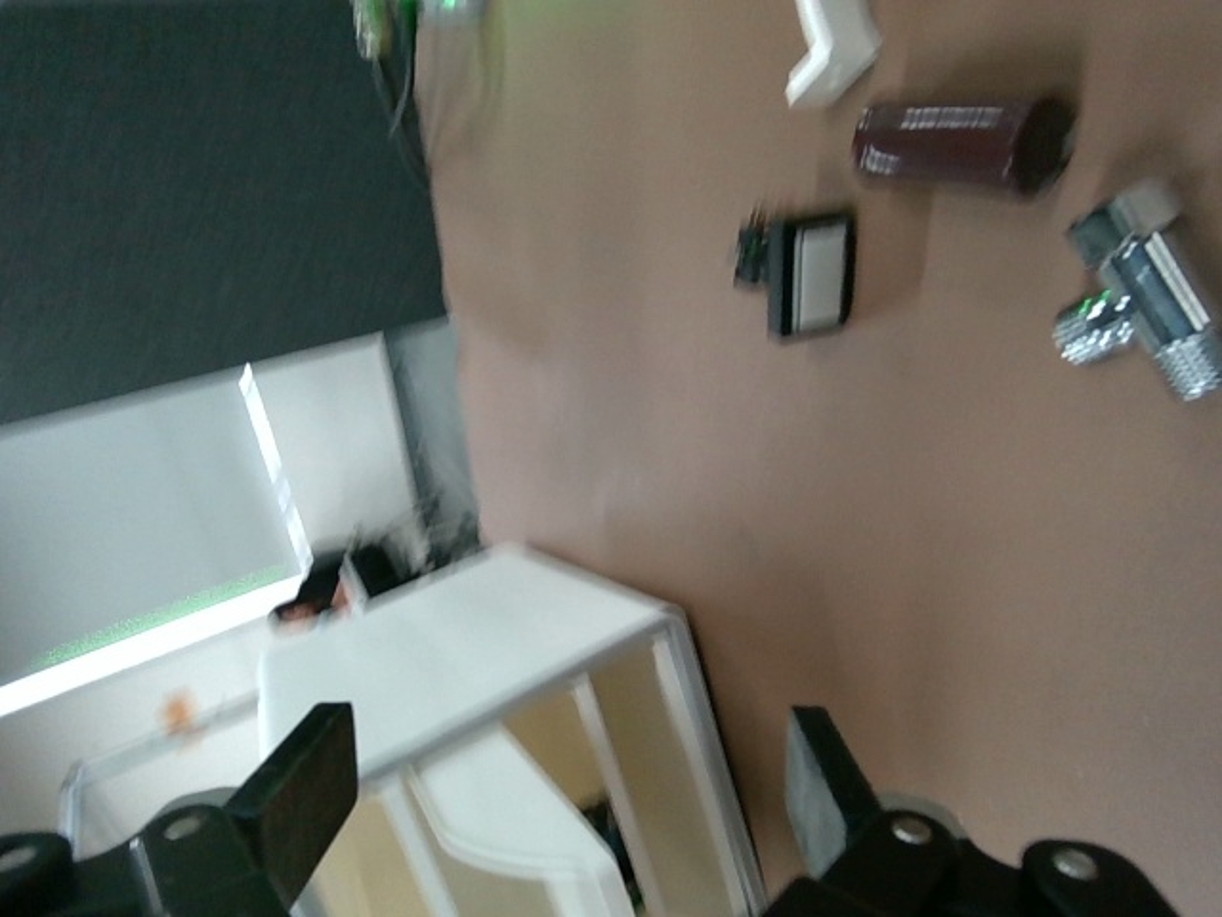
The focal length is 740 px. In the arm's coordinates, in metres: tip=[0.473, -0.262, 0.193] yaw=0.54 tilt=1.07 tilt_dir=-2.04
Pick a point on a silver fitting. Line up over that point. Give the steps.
Silver fitting: pixel (1146, 308)
Where the gripper would land: (1068, 469)
Gap right in the image ~ 0.011 m
Gap up in the image ~ 0.066 m
Image right, in the arm's axes = (cos(yaw), sin(yaw)) = (cos(0.54), sin(0.54)) = (0.858, 0.514)
Image up, in the arm's axes = (-sin(yaw), cos(yaw)) = (-0.514, 0.858)
Move = gap right * image right + gap up * image up = 0.011 * (0.858, 0.514) + 0.066 * (-0.514, 0.858) = (-0.024, 0.062) m
Goal = tip + move = (0.473, -0.262) + (-0.024, 0.062) = (0.449, -0.200) m
Length of the move = sqrt((-0.024)**2 + 0.062**2) = 0.066 m
Lined up before moving (within 0.02 m)? 0.066 >= 0.02, so no
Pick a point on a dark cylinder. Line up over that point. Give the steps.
Dark cylinder: pixel (953, 142)
Where the gripper would land: (1068, 469)
Gap right in the image ~ -0.054 m
Gap up in the image ~ 0.100 m
Image right, in the arm's axes = (cos(yaw), sin(yaw)) = (cos(0.54), sin(0.54)) = (0.858, 0.514)
Image up, in the arm's axes = (-sin(yaw), cos(yaw)) = (-0.514, 0.858)
Move = gap right * image right + gap up * image up = -0.054 * (0.858, 0.514) + 0.100 * (-0.514, 0.858) = (-0.098, 0.058) m
Goal = tip + move = (0.473, -0.262) + (-0.098, 0.058) = (0.375, -0.204) m
Length of the move = sqrt((-0.098)**2 + 0.058**2) = 0.114 m
Lined up before moving (within 0.02 m)? 0.114 >= 0.02, so no
